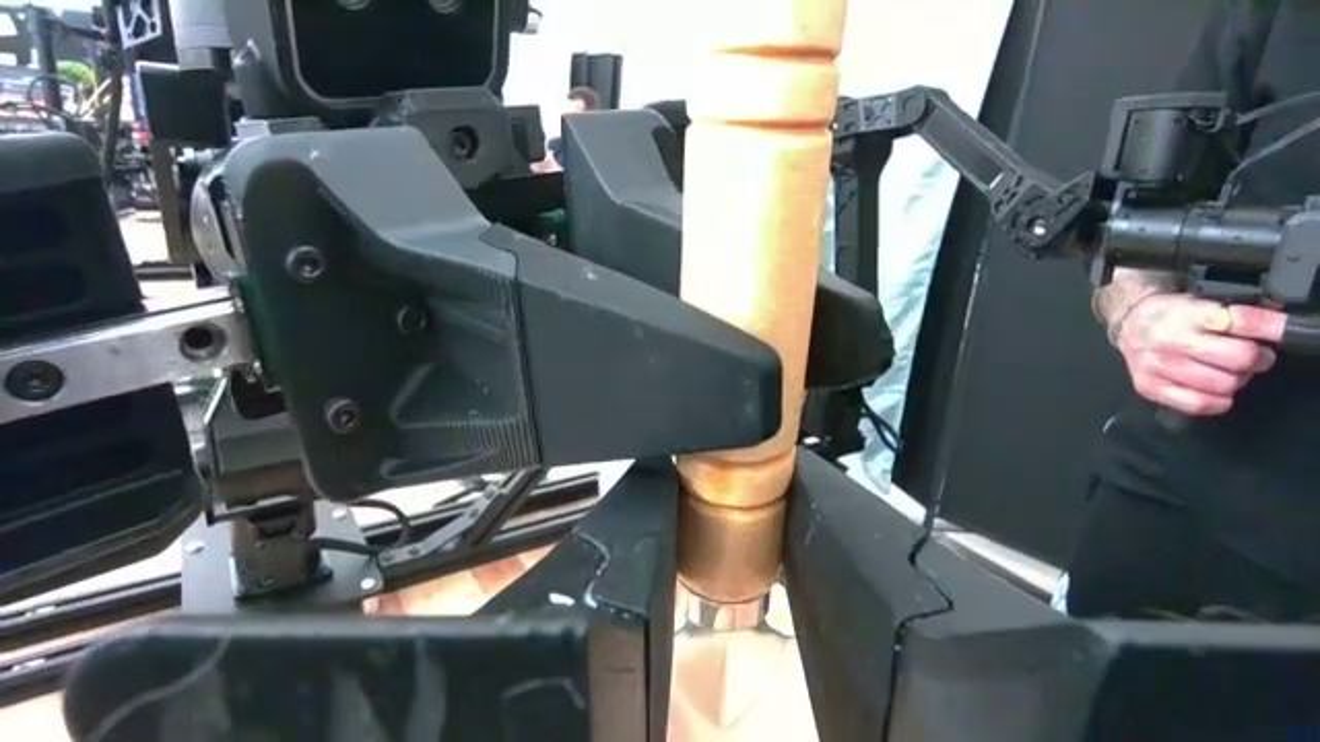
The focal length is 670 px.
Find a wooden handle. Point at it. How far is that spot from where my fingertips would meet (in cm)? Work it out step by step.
Where the fingertips would meet: pixel (726, 493), depth ≈ 11.0 cm
Wooden handle: pixel (764, 95), depth ≈ 7.7 cm
Forward = object depth − fingertip depth = 7.7 − 11.0 = -3.3 cm
Right of the fingertips ≈ 0.1 cm
Down from the fingertips ≈ -5.2 cm
Total distance = √(forward² + right² + down²) = √((-3.3)² + 0.1² + (-5.2)²) = 6.2 cm
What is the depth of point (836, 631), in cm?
7.9
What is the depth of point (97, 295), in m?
0.101
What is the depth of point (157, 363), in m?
0.103
